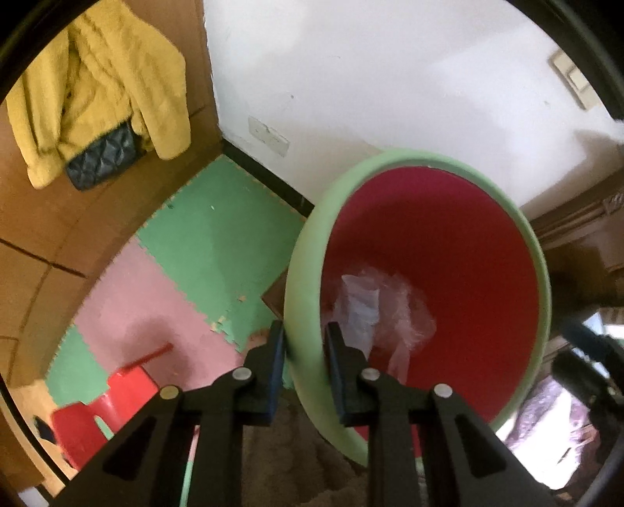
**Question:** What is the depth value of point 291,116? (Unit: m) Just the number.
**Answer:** 0.549

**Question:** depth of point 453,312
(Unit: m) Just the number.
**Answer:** 0.230

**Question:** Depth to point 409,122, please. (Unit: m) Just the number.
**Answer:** 0.337

